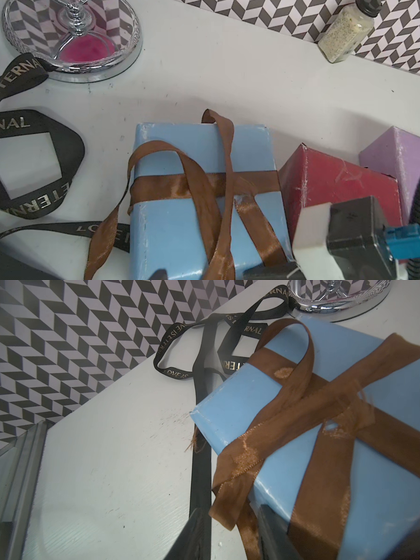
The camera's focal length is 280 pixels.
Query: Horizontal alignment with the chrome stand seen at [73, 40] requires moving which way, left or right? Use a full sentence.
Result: Relative to the gripper, the chrome stand seen at [73, 40] is on the left.
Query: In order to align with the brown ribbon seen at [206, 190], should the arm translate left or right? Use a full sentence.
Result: The brown ribbon seen at [206, 190] lies to the gripper's left.
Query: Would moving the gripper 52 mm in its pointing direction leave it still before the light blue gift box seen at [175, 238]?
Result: yes
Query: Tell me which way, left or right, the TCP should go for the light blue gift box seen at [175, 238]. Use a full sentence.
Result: With respect to the fingers, the light blue gift box seen at [175, 238] is located on the left.
